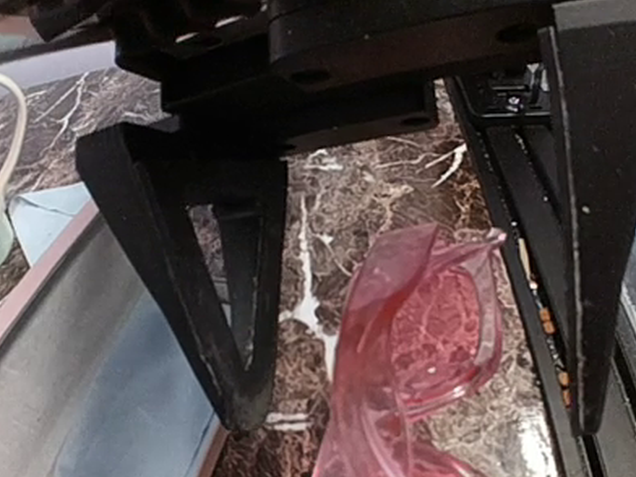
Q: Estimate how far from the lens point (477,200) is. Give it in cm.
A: 34.8
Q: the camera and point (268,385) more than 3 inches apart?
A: yes
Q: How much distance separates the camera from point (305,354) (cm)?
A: 27.7
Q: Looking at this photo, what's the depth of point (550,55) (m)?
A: 0.079
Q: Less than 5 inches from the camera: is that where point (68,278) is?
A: no
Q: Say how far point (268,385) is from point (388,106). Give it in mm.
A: 77
